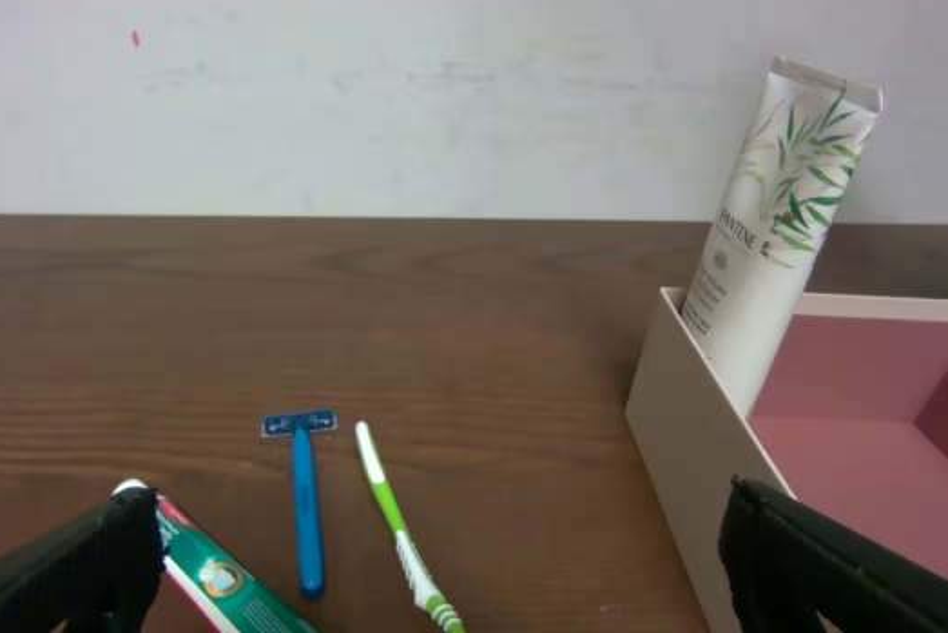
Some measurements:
> Which way is the box at (870, 436), left or right of the gripper jaws?
right
> Figure out the distance from the fingertips to the tube at (807, 136).
about 227mm
> From the tips of the fingers, how far forward along the approach axis is the toothbrush at (428, 595)?
about 100mm
> Along the approach axis only, how far from the fingertips to the box at (870, 436)?
about 220mm
